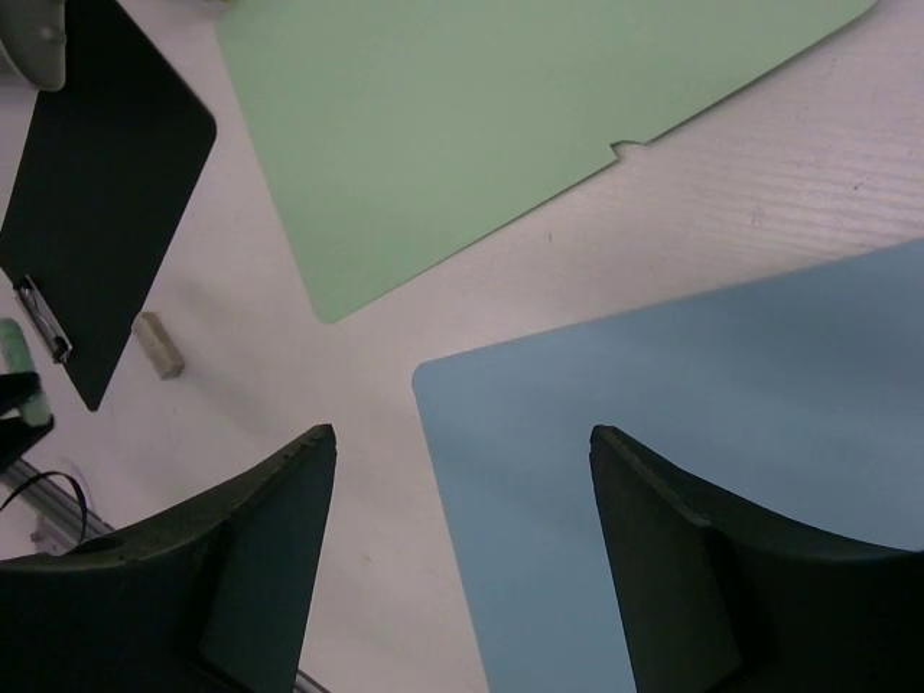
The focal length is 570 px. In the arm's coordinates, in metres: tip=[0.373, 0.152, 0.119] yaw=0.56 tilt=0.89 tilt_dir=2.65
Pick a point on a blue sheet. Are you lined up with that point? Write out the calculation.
Blue sheet: at (777, 386)
Where the gripper would land if lowered vertically: (613, 375)
Gap right in the picture: about 0.067 m
Gap up in the picture: about -0.001 m
Picture right, in the arm's axes = (cos(yaw), sin(yaw)) = (cos(0.56), sin(0.56)) = (0.847, 0.531)
Picture up, in the arm's axes = (-sin(yaw), cos(yaw)) = (-0.531, 0.847)
Move = gap right * picture right + gap up * picture up = 0.067 * (0.847, 0.531) + (-0.001) * (-0.531, 0.847) = (0.057, 0.035) m
New position = tip + move = (0.373, 0.152) + (0.057, 0.035) = (0.430, 0.187) m
Distance to move = sqrt(0.057^2 + 0.035^2) = 0.067 m
Lined up (within 0.02 m)? 0.067 >= 0.02, so no
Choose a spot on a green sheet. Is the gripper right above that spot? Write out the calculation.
Green sheet: at (412, 123)
Where the gripper would land if lowered vertically: (613, 375)
Gap right in the picture: about -0.107 m
Gap up in the picture: about 0.126 m
Picture right, in the arm's axes = (cos(yaw), sin(yaw)) = (cos(0.56), sin(0.56)) = (0.847, 0.531)
Picture up, in the arm's axes = (-sin(yaw), cos(yaw)) = (-0.531, 0.847)
Move = gap right * picture right + gap up * picture up = -0.107 * (0.847, 0.531) + 0.126 * (-0.531, 0.847) = (-0.158, 0.050) m
New position = tip + move = (0.373, 0.152) + (-0.158, 0.050) = (0.215, 0.202) m
Distance to move = sqrt((-0.158)^2 + 0.050^2) = 0.166 m
Lined up (within 0.02 m)? 0.166 >= 0.02, so no
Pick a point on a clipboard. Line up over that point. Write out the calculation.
Clipboard: at (120, 143)
Where the gripper would land if lowered vertically: (613, 375)
Gap right in the picture: about -0.388 m
Gap up in the picture: about 0.156 m
Picture right, in the arm's axes = (cos(yaw), sin(yaw)) = (cos(0.56), sin(0.56)) = (0.847, 0.531)
Picture up, in the arm's axes = (-sin(yaw), cos(yaw)) = (-0.531, 0.847)
Move = gap right * picture right + gap up * picture up = -0.388 * (0.847, 0.531) + 0.156 * (-0.531, 0.847) = (-0.411, -0.074) m
New position = tip + move = (0.373, 0.152) + (-0.411, -0.074) = (-0.038, 0.078) m
Distance to move = sqrt((-0.411)^2 + (-0.074)^2) = 0.418 m
Lined up before moving (within 0.02 m)? 0.418 >= 0.02, so no
